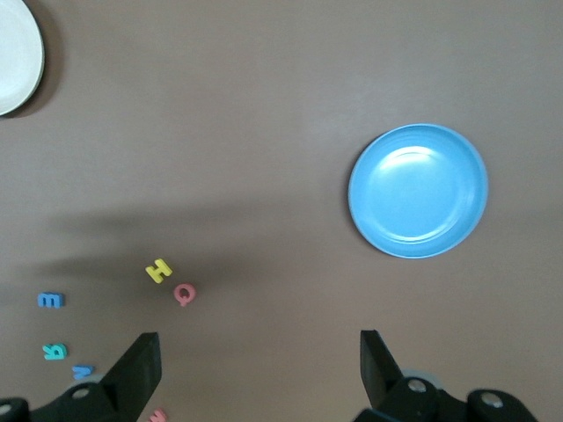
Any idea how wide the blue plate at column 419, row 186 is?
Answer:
19.9 centimeters, roughly.
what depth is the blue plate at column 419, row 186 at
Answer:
Maybe 51.1 centimeters.
